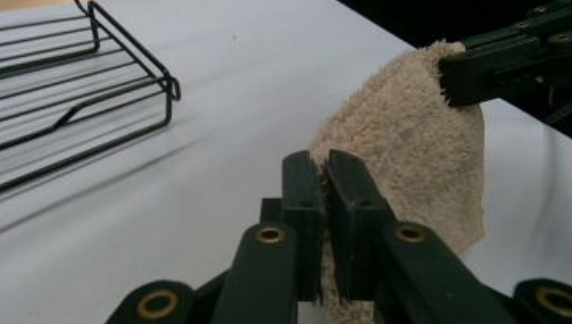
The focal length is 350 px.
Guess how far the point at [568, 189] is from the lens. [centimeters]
30.4 centimeters

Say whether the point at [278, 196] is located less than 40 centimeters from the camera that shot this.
Yep

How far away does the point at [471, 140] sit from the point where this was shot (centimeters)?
16.6 centimeters

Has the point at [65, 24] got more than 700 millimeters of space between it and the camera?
Nope

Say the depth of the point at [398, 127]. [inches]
5.5 inches

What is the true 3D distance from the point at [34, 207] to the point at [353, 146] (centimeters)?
18.0 centimeters

